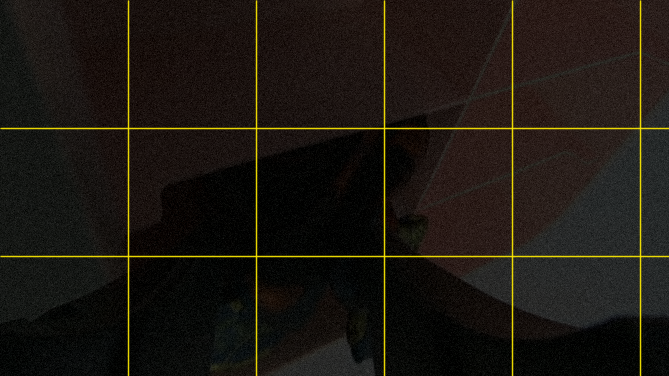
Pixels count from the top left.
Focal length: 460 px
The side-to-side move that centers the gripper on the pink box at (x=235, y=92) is 17 millimeters to the left.
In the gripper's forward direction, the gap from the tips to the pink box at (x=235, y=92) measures 25 millimeters.
